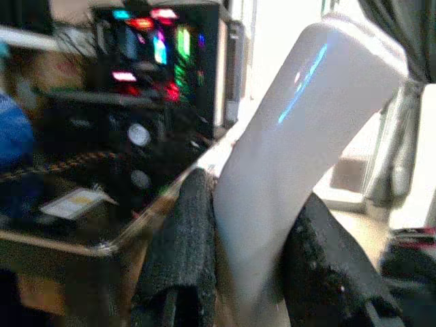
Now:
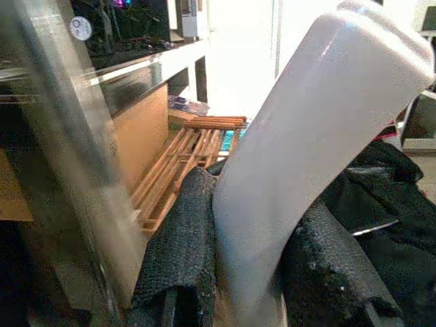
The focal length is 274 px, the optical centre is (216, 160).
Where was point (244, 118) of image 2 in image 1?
hidden
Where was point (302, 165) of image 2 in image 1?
moved
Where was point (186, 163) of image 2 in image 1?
hidden
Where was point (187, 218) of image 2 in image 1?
on the gripper
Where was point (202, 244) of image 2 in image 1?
on the gripper
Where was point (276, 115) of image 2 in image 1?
moved
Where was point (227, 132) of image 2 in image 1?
hidden
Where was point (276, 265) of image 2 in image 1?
on the gripper
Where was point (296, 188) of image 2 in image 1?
moved
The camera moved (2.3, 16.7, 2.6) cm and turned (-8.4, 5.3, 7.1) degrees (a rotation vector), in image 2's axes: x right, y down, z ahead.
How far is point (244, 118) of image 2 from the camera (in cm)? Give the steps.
In image 1: hidden, so can't triangulate
Depth: about 85.1 cm
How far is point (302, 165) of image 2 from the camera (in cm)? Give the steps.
In image 1: it moved, so can't triangulate
Depth: about 6.1 cm
